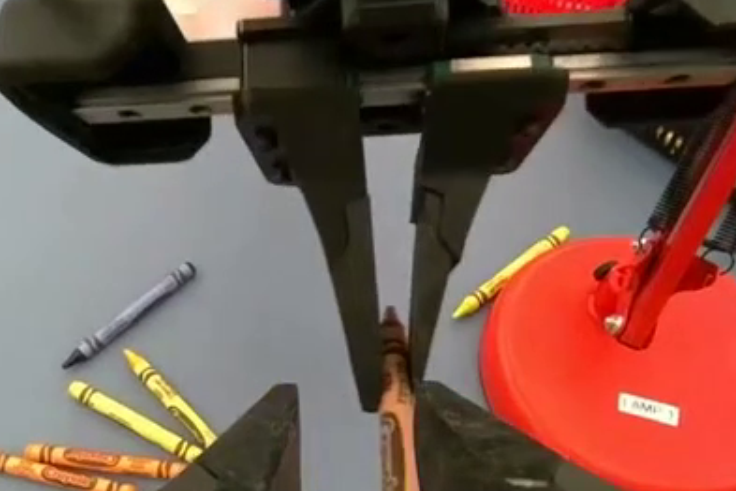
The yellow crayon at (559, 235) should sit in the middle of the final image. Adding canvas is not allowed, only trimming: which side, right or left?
left
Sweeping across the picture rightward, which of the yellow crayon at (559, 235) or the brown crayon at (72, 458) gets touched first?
the brown crayon
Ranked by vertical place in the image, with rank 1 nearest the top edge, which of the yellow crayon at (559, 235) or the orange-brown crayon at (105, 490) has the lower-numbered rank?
the yellow crayon
